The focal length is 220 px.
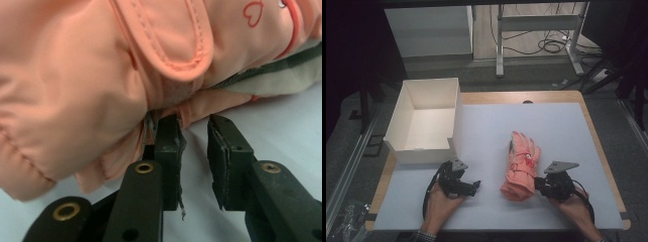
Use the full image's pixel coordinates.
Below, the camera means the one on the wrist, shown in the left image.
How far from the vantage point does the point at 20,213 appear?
0.422 ft

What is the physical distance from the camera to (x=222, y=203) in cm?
7.6

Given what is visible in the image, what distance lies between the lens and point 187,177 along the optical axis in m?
0.120

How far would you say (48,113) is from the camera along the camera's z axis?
2.68 inches

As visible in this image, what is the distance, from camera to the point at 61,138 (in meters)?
0.071

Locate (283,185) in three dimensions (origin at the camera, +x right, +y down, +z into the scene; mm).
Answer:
(34, 18, 59)

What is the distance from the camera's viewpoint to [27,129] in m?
0.069

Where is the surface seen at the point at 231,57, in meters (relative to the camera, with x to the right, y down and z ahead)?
(0.027, -0.024, 0.081)

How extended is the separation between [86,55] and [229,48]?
50 millimetres

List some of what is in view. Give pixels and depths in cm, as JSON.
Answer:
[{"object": "glove", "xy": [114, 65], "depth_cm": 6.9}]

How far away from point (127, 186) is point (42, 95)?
0.038 m

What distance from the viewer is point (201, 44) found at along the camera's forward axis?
2.84 inches

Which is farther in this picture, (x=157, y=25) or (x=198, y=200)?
(x=198, y=200)

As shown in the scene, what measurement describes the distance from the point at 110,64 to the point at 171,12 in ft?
0.082

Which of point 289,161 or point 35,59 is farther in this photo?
point 289,161

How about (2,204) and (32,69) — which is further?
(2,204)

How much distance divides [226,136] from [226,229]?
0.171 feet

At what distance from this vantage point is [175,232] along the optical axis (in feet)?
0.351
